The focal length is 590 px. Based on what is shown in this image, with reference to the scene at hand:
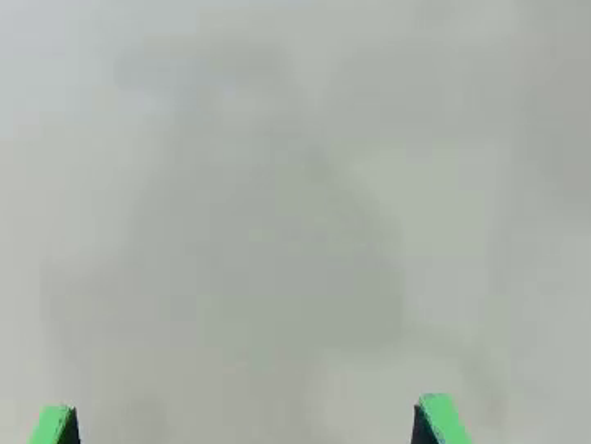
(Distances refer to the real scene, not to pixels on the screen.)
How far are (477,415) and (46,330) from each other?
7.79 inches

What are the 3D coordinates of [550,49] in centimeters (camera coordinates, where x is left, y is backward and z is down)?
(-12.7, -26.8, -8.5)

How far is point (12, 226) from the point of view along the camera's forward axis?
26.3 cm

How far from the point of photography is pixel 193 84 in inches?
10.68

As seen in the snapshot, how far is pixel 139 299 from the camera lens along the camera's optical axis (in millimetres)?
256

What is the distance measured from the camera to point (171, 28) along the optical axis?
0.277m

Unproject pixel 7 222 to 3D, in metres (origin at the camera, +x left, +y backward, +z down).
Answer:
(0.138, -0.264, -0.001)

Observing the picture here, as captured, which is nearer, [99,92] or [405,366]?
[405,366]

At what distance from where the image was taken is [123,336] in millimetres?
253

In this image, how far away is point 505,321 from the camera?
0.815 ft

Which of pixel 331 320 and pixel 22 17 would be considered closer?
pixel 331 320

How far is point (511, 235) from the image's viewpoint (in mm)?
254

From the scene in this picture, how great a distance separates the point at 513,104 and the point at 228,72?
0.134 meters

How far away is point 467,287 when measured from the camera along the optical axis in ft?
0.825

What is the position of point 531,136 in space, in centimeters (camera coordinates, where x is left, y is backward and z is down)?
(-11.0, -26.1, -4.0)

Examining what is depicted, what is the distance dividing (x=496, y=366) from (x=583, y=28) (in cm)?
17.3

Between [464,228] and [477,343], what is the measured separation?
5.0cm

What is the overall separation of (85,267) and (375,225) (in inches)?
5.17

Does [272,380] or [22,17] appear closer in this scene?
[272,380]

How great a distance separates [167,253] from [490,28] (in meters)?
0.187

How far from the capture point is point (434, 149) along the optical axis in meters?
0.262
